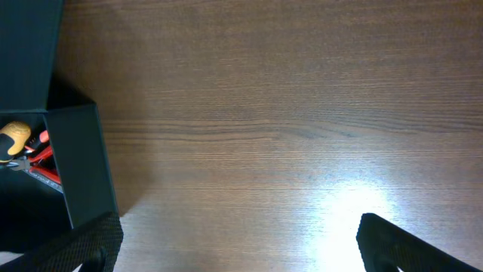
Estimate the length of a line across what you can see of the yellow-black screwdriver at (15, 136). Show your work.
Physical span ≈ 4.6 cm
Edge pixels: (15, 121), (15, 154)
Span in the image = 154 - 121 = 33 px
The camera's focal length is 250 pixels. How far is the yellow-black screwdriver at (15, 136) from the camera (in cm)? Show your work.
Depth = focal length · physical span / span in the image = 250 · 4.6 / 33 = 34.8 cm
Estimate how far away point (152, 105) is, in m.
0.328
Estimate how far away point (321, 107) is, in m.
0.310
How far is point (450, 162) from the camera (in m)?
0.314
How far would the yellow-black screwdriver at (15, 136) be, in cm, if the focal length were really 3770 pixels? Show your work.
Depth = focal length · physical span / span in the image = 3770 · 4.6 / 33 = 525.5 cm
